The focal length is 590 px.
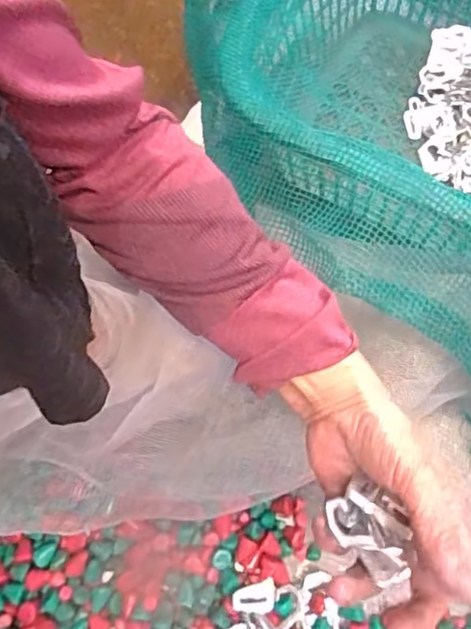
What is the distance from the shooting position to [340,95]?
1.920 ft

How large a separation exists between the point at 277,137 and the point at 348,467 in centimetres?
21.4

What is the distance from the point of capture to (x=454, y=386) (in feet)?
1.444

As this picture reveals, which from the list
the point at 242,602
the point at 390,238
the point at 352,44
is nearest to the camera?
the point at 390,238

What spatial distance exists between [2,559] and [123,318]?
203 millimetres

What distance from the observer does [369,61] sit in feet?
1.934

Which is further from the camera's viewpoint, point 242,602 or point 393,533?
point 242,602

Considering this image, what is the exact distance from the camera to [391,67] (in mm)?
588

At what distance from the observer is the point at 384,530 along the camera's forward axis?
312mm

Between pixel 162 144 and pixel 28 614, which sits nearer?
pixel 162 144

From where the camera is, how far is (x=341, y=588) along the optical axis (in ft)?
0.974

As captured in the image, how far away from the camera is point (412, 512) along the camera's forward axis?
0.296 m

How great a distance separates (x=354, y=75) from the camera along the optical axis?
587mm

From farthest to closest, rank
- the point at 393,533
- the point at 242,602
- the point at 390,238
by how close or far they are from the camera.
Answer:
the point at 242,602, the point at 390,238, the point at 393,533

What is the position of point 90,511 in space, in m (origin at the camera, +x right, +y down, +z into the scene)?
(-0.101, 0.137, 0.489)

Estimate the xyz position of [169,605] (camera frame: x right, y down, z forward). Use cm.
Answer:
(-4.0, 19.8, 47.2)

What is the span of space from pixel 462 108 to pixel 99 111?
40.3cm

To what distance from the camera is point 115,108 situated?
0.279m

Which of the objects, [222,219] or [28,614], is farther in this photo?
[28,614]

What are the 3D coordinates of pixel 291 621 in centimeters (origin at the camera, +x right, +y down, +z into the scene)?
(4.5, 21.0, 45.8)

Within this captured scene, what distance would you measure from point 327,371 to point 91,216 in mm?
157

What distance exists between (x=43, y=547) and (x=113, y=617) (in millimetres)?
71

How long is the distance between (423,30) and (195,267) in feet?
1.449
